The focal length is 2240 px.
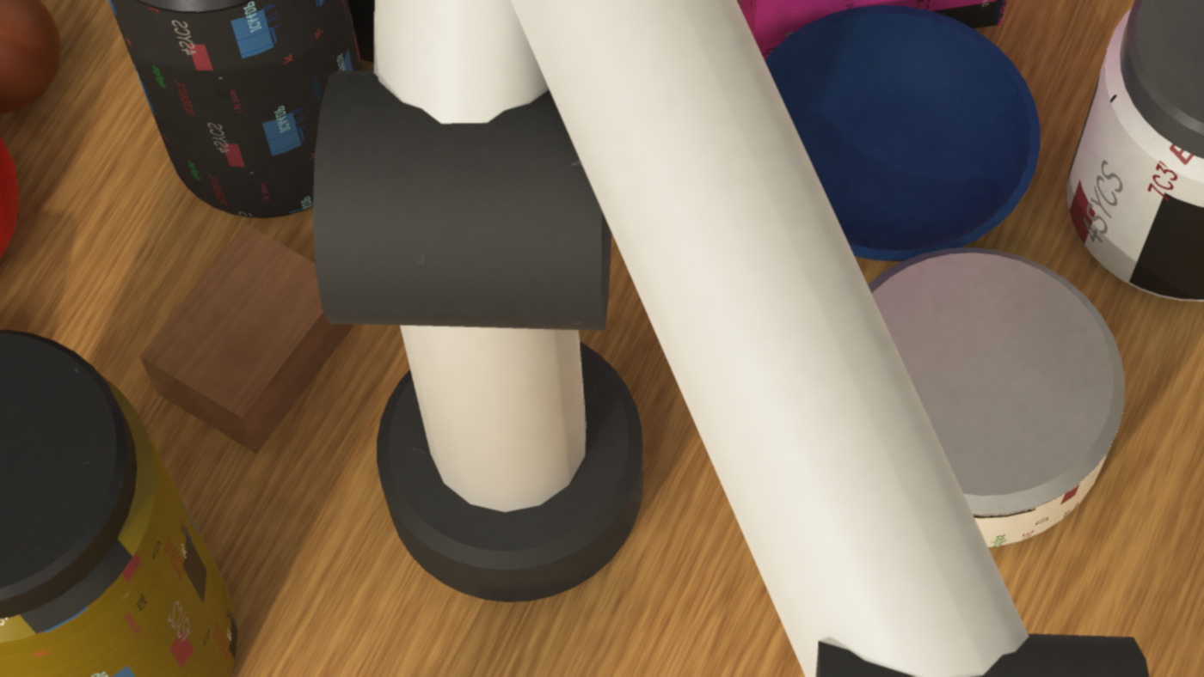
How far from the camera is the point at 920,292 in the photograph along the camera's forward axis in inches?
25.73

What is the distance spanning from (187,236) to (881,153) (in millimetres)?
221

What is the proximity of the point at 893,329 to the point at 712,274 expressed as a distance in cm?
21.0

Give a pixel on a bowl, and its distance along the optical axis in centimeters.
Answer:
(908,126), 71.4 centimeters

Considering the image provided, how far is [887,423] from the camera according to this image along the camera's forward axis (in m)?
0.442

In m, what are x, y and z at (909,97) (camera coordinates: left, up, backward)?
(-0.098, 0.077, -0.718)

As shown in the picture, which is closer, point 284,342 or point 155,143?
point 284,342

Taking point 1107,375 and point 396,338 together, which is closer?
point 1107,375

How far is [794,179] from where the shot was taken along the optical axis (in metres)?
0.455

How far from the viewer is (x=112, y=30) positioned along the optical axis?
74.3 cm

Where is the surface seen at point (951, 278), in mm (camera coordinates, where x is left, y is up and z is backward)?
(-102, 17, -655)

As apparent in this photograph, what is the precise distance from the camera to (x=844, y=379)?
17.38 inches

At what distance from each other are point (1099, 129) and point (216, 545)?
286mm

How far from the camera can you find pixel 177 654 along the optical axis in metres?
0.588

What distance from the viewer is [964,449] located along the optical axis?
0.631 m

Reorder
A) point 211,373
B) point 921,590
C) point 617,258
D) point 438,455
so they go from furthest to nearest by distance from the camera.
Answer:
1. point 617,258
2. point 211,373
3. point 438,455
4. point 921,590

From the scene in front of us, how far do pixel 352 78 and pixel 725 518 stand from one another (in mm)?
215

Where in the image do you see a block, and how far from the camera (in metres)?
[245, 340], 0.661 metres

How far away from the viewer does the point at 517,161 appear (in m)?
0.485
